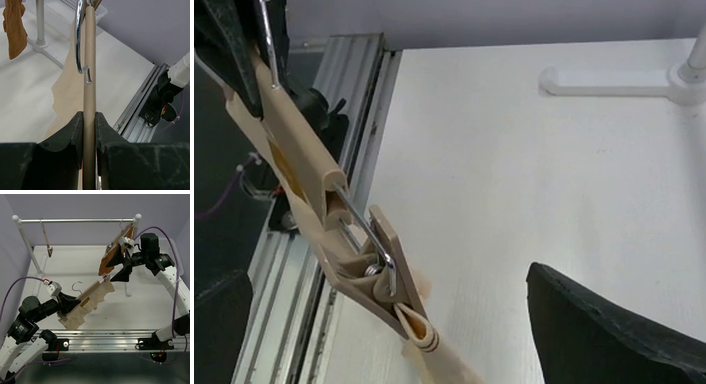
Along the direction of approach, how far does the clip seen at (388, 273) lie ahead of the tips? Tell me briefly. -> Still 0.7 cm.
